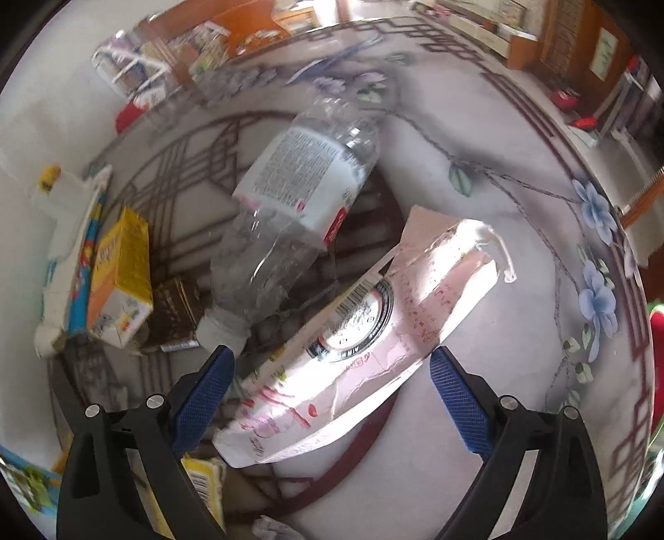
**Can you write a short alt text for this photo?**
A two-fingered gripper reaches over a cluttered table decorated with blue flowers, with empty packaging lying between its jaws.

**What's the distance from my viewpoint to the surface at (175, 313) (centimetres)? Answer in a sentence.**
It's 15.7 cm away.

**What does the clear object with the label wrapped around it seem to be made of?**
It seems to be made of thin, transparent plastic.

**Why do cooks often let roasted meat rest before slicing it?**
So it keeps more juice

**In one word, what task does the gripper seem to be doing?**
Tidying

